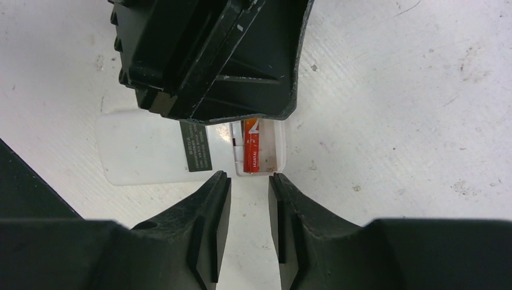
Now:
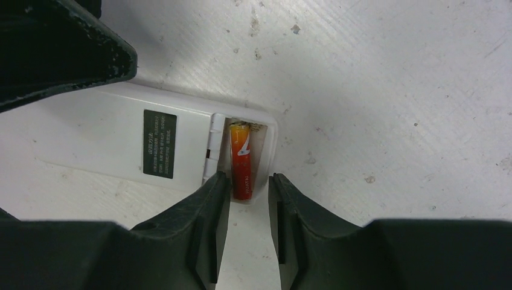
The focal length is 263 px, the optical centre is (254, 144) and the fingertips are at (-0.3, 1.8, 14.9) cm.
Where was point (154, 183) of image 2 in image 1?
[198, 179]
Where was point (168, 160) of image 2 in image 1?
[206, 155]
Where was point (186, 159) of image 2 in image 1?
[219, 151]
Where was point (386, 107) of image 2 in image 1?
[373, 133]
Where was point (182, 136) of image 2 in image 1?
[211, 134]
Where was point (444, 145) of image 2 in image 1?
[413, 167]
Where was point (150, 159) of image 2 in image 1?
[192, 158]
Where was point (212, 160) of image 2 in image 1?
[238, 148]
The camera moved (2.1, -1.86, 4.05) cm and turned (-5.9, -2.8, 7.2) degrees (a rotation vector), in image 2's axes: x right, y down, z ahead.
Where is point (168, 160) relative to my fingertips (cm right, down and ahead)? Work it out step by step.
Match in image 1: (206, 155)
Lens distortion: small
Without the rotation = (206, 155) rotated by (5.9, 2.8, -7.2) degrees = (219, 133)
Parallax in x = 219 - 168 = 51 px
Pixels from centre = 219 - 254 = -35 px
Depth = (focal length · move right - pixels from centre · move ahead) / parallax = (263 · 2.1 - (-35) · 4.05) / 51 = (552.3 - (-141.75)) / 51 = 694.05 / 51 = 13.6 cm
Right of the camera = (x - centre x) · depth / focal length = (168 - 254) · 13.6 / 263 = -4.4 cm
Down from the camera = (y - centre y) · depth / focal length = (160 - 144) · 13.6 / 263 = 0.8 cm
From the fingertips = (right, down, depth) - fingertips = (-4.4, 0.8, 13.6) - (-0.3, 1.8, 14.9) = (-4.1, -1.0, -1.3) cm
Between the fingers? maybe
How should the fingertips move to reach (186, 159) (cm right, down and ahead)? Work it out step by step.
Match in image 1: (219, 151)
Lens distortion: small
Without the rotation = (219, 151) rotated by (5.9, 2.8, -7.2) degrees = (231, 127)
Parallax in x = 231 - 186 = 45 px
Pixels from centre = 231 - 254 = -23 px
Depth = (focal length · move right - pixels from centre · move ahead) / parallax = (263 · 2.1 - (-23) · 4.05) / 45 = (552.3 - (-93.15)) / 45 = 645.45 / 45 = 14.3 cm
Right of the camera = (x - centre x) · depth / focal length = (186 - 254) · 14.3 / 263 = -3.7 cm
Down from the camera = (y - centre y) · depth / focal length = (159 - 144) · 14.3 / 263 = 0.8 cm
From the fingertips = (right, down, depth) - fingertips = (-3.7, 0.8, 14.3) - (-0.3, 1.8, 14.9) = (-3.4, -1.0, -0.6) cm
Between the fingers? maybe
